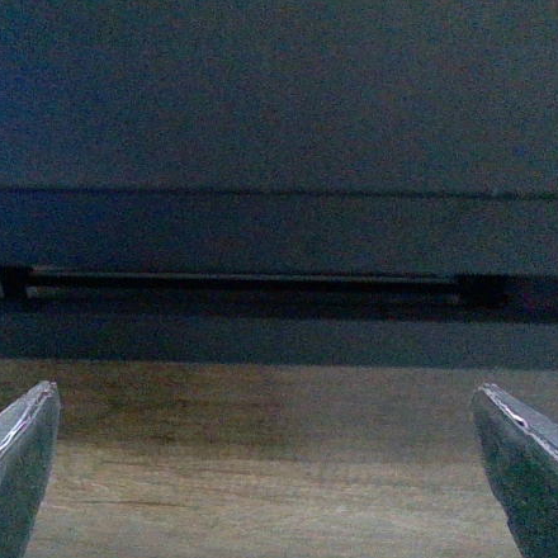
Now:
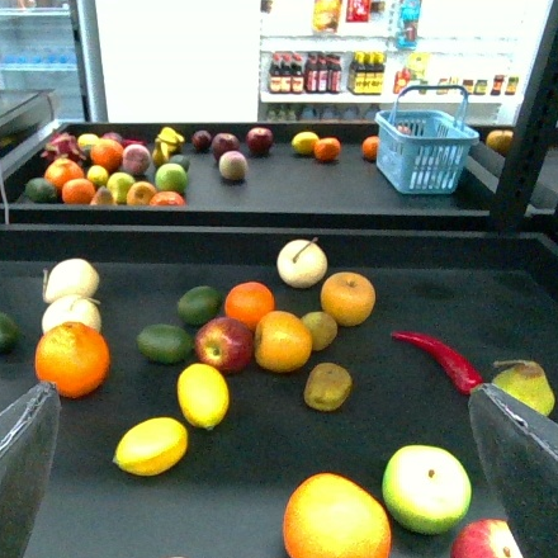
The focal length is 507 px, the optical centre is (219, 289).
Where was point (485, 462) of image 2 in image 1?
on the gripper
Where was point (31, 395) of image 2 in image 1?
on the gripper
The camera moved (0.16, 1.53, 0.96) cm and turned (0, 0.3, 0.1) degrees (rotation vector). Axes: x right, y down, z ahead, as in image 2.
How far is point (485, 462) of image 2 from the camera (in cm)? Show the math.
In image 1: it moves with the camera, so can't triangulate
Estimated depth ≈ 9.8 cm
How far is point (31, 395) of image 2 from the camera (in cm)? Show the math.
In image 1: it moves with the camera, so can't triangulate
Estimated depth ≈ 9.3 cm
